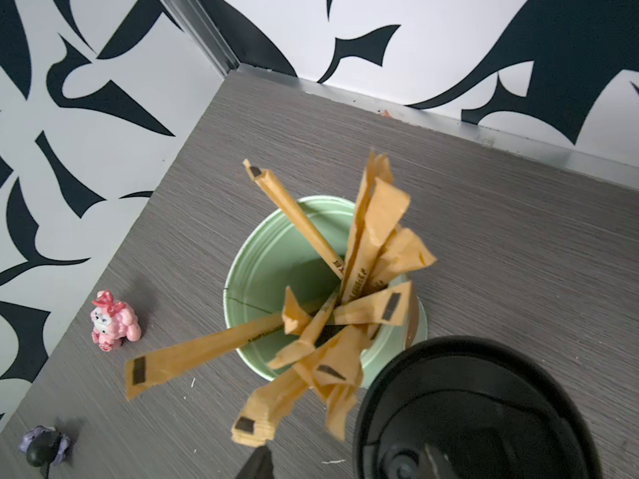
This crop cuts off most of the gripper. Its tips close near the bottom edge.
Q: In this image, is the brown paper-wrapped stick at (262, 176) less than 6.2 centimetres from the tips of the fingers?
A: No.
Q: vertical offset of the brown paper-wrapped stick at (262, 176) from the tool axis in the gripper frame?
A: 5.1 centimetres up.
